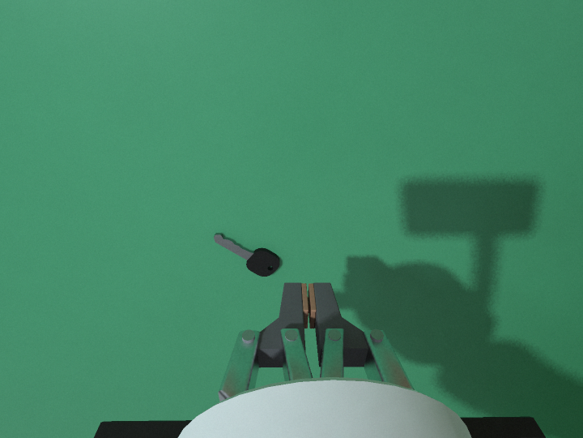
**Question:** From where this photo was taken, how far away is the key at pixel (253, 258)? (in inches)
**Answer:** 8.6 in

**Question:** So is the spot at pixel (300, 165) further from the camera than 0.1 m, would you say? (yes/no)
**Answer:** yes

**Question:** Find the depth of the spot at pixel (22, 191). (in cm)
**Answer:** 19.2 cm

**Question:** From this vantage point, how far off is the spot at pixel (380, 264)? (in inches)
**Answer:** 9.0 in

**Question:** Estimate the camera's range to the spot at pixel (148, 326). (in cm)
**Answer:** 26.1 cm

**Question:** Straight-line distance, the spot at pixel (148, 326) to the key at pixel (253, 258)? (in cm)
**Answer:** 11.9 cm

